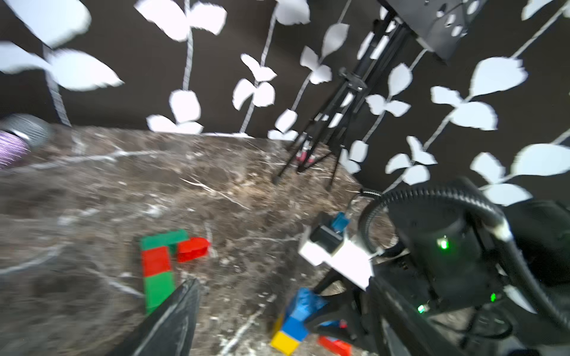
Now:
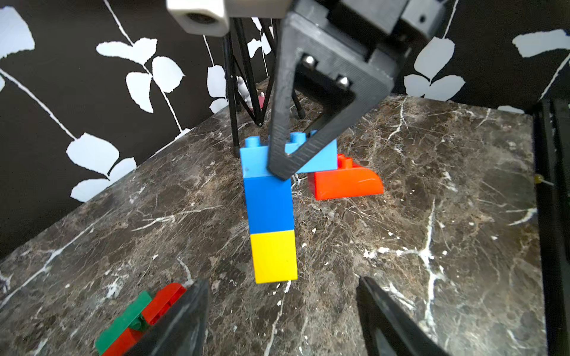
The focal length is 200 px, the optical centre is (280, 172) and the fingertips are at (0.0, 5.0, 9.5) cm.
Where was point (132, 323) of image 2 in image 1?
[169, 245]
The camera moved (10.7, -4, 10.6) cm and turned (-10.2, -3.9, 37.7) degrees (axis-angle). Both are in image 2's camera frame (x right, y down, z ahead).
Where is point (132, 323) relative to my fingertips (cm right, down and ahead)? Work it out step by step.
Match in image 1: (169, 245)
Lens distortion: small
Corrected for the turn = (169, 245) rotated by (10.2, 3.9, -37.7) degrees = (242, 250)
Shift in x = 242 - 132 = 110 px
Pixels from centre = 242 - 280 = -38 px
Depth = (focal length · move right - pixels from centre · move ahead) / shift = (200 · 10.7 - (-38) · 10.6) / 110 = (2140 - (-402.8)) / 110 = 2542.8 / 110 = 23.1 cm
Right of the camera ≈ -17.0 cm
Down from the camera ≈ 16.4 cm
Offset = (right, down, depth) - fingertips = (-17.0, 16.4, 23.1) - (0.0, 5.0, 9.5) = (-17.0, 11.4, 13.6) cm
Between the fingers? no
